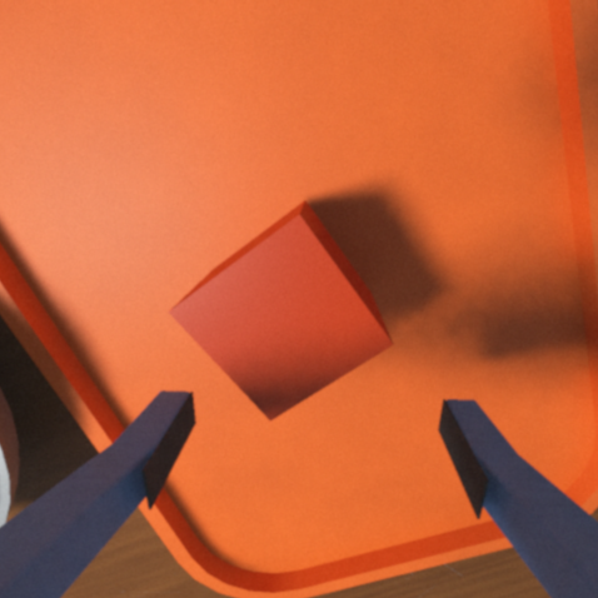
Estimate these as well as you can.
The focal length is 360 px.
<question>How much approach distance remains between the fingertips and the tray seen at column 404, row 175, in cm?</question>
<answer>3.5 cm more.</answer>
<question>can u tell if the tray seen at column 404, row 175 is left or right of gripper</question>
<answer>Right, no doubt.</answer>
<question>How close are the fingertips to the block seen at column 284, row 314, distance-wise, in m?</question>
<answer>0.037 m from the fingertips.</answer>
